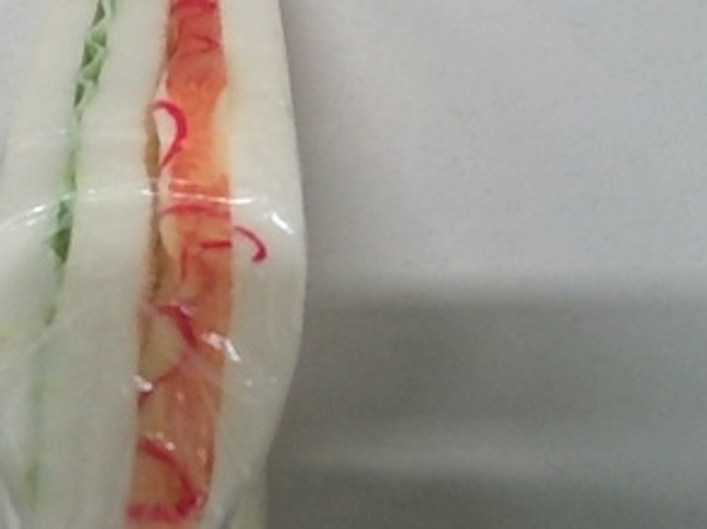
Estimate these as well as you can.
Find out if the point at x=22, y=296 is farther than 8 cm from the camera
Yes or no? yes
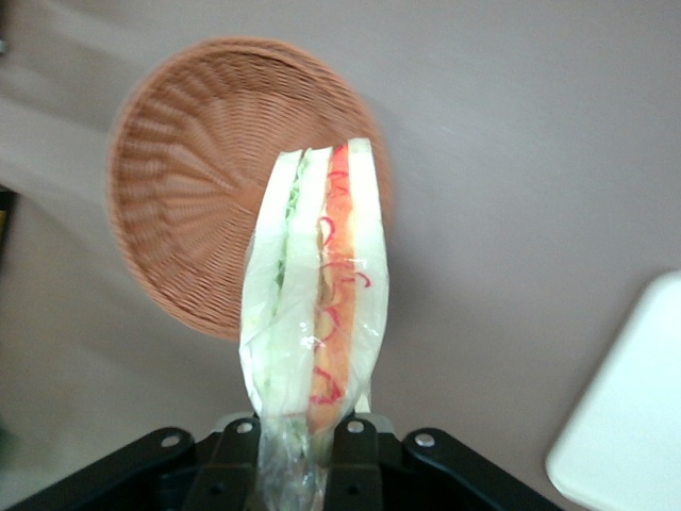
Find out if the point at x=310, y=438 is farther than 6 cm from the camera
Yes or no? yes
